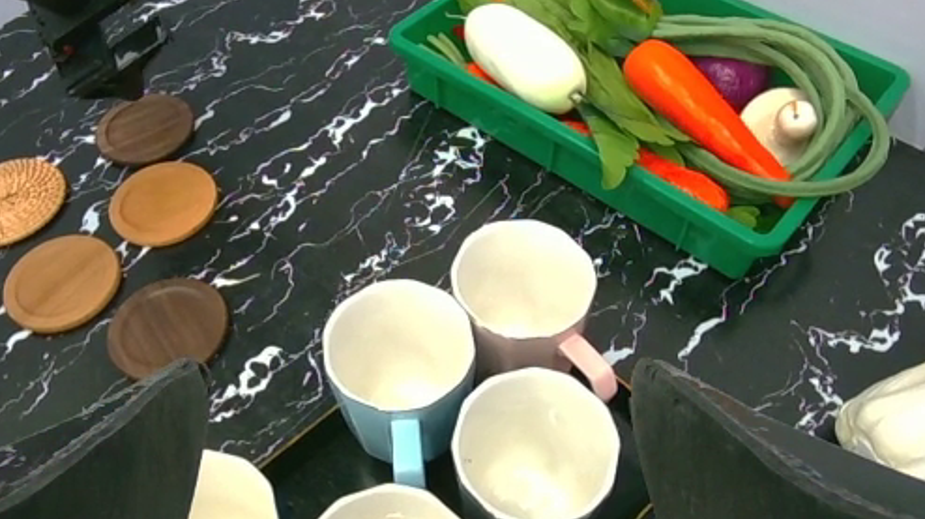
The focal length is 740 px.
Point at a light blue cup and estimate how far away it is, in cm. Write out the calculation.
Location: (399, 349)
Edge pixels: (324, 348), (460, 402)
Size in the image = √((460 − 324)² + (402 − 348)²) = 146 px
Actual size ≈ 7.9 cm
Distance from the camera = focal length × actual size ÷ size in the image = 740 × 7.9 ÷ 146 = 40.0 cm
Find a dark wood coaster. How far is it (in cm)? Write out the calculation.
Location: (175, 317)
Edge pixels: (107, 341), (227, 310)
Size in the image = √((227 − 107)² + (341 − 310)²) = 124 px
Actual size ≈ 9.0 cm
Distance from the camera = focal length × actual size ÷ size in the image = 740 × 9.0 ÷ 124 = 53.7 cm
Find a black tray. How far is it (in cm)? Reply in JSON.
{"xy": [321, 467], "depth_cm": 47.3}
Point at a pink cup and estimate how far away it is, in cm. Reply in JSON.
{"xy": [525, 280], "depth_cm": 44.3}
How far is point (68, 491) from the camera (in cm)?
9.0
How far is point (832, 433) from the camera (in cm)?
48.1
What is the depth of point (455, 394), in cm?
38.6
